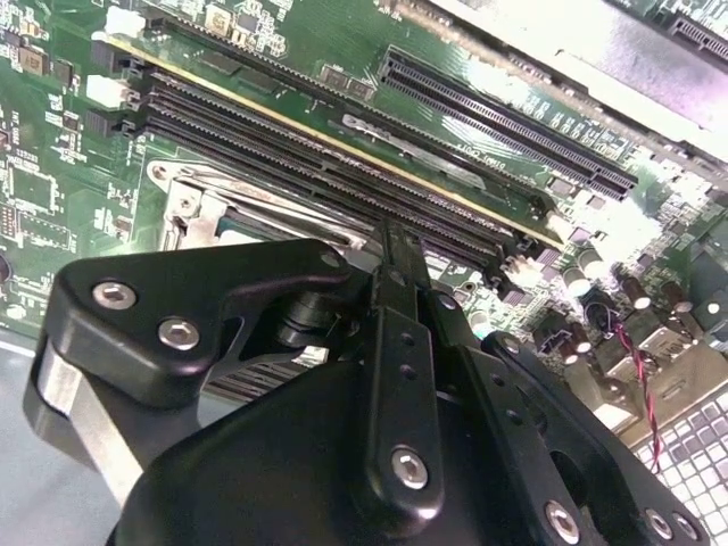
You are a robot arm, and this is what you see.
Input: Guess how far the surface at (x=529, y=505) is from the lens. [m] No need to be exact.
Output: about 0.06 meters
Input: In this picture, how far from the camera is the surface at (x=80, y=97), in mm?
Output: about 150 millimeters
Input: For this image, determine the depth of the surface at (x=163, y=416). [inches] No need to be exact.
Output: about 3 inches
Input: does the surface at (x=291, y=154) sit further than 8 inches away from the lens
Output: no
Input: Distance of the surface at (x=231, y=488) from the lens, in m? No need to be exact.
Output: about 0.06 meters
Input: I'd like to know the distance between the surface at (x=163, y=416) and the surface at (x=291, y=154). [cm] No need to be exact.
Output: about 11 centimeters
